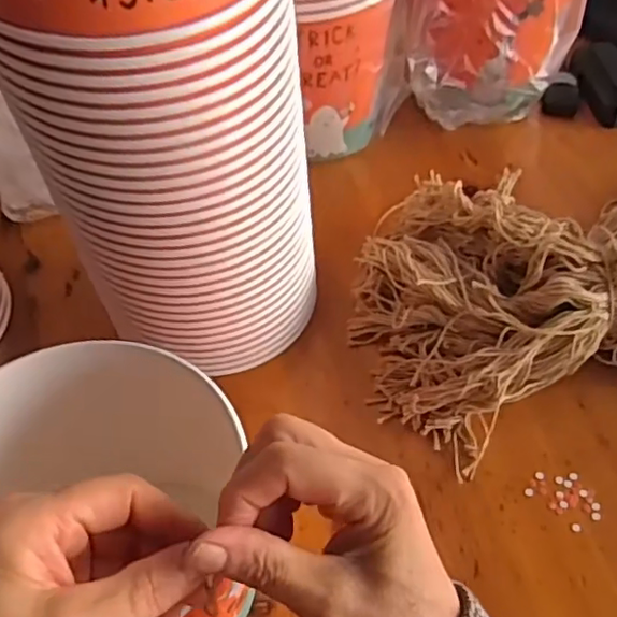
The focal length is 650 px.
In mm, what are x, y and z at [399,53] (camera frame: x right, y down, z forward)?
(85, -215, 646)

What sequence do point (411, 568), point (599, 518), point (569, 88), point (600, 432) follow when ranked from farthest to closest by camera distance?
point (569, 88), point (600, 432), point (599, 518), point (411, 568)

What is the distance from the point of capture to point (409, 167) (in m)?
0.656

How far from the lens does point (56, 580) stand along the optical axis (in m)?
0.208

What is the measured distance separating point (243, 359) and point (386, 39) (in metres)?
0.306

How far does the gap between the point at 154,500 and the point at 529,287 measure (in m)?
0.335

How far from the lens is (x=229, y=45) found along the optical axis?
386 mm

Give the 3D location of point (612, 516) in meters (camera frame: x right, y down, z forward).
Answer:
(0.202, 0.138, 0.396)

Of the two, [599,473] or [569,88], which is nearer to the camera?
[599,473]

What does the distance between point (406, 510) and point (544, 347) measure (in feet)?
0.882

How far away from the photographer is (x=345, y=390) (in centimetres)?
48.3

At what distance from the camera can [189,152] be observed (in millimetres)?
415

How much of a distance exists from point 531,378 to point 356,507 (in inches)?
10.82

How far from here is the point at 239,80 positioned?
409 mm

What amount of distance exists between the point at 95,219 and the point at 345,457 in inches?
10.10

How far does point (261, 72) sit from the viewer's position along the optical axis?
417 mm

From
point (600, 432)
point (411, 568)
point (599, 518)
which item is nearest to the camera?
point (411, 568)

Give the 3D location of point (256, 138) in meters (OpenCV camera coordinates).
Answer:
(-0.030, -0.097, 0.437)

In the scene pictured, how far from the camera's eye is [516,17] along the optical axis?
61.6cm

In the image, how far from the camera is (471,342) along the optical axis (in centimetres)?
47.1

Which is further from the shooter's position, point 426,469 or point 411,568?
point 426,469

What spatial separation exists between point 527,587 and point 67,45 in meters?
0.380

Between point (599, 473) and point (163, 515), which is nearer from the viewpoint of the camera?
point (163, 515)
